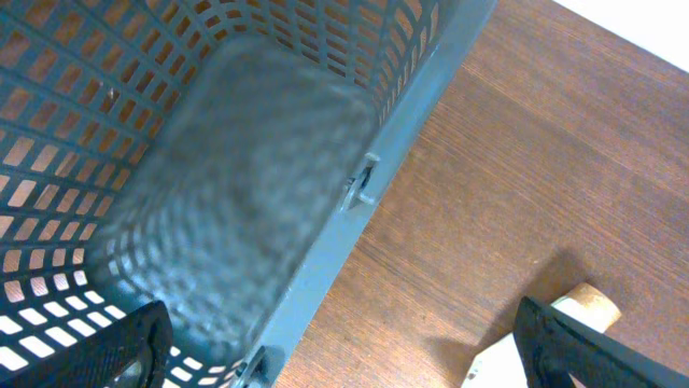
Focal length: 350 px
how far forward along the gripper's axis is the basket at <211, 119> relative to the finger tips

0.351 m forward.

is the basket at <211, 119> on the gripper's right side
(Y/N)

N.

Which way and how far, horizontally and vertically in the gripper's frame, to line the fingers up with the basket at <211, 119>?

0.165 m left; 0.032 m down.

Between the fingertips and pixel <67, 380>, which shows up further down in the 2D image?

Pixel <67, 380>.

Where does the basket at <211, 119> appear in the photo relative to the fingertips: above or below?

Above.

